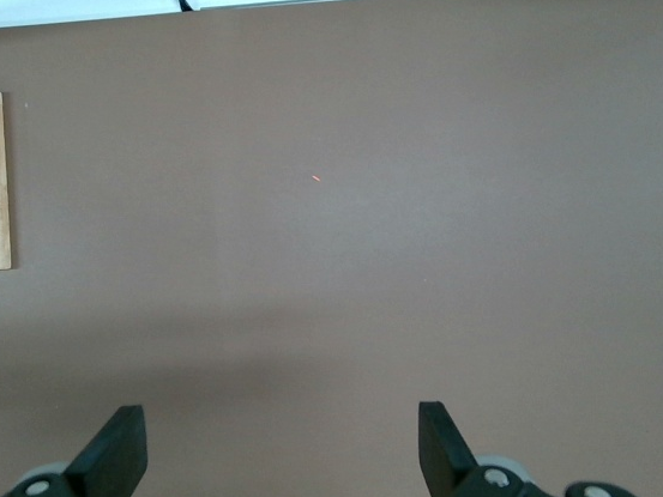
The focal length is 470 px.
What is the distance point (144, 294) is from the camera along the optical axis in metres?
0.605

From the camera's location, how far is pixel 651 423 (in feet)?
2.033

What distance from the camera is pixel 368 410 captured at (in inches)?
24.04

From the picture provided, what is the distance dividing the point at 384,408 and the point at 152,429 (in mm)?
306

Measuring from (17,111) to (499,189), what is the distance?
0.654 metres

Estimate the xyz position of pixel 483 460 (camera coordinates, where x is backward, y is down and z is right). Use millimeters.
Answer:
(-613, 277, 198)

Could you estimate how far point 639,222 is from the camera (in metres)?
0.622

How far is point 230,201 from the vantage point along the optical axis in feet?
1.997

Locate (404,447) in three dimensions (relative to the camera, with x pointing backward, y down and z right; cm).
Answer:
(-61.1, 26.0, 9.5)

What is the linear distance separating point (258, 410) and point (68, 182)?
0.395m

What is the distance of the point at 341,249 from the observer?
0.612 metres

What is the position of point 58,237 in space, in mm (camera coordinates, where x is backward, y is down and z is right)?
(-602, -14, -365)

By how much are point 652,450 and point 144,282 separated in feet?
2.300

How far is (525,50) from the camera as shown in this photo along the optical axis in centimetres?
62.0

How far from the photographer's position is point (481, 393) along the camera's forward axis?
0.614m

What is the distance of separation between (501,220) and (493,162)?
7.8 centimetres

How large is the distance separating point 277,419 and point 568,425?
38.1cm

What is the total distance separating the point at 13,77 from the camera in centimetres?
60.3
